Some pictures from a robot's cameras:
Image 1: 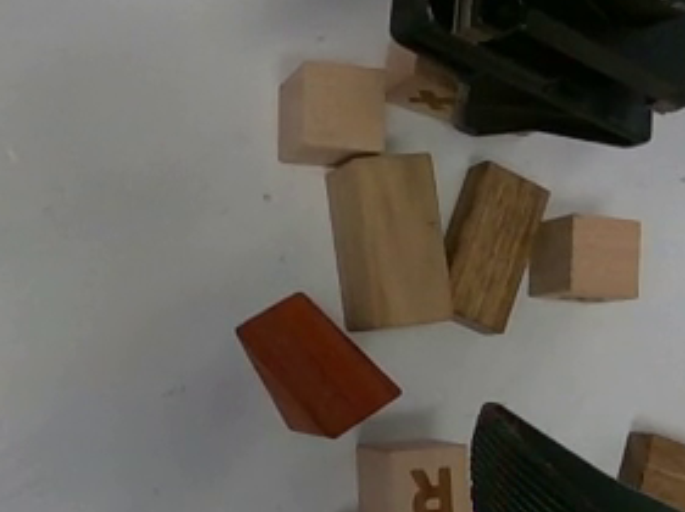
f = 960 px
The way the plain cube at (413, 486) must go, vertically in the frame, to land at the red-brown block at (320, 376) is up.
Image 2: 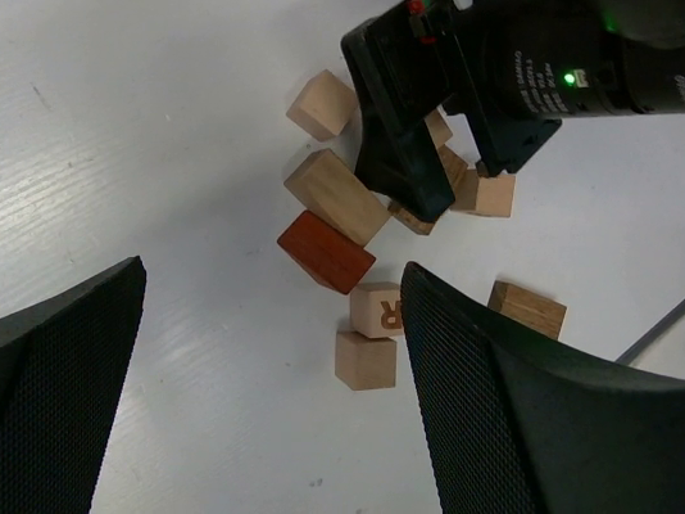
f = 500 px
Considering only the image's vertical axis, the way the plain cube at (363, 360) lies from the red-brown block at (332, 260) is down.
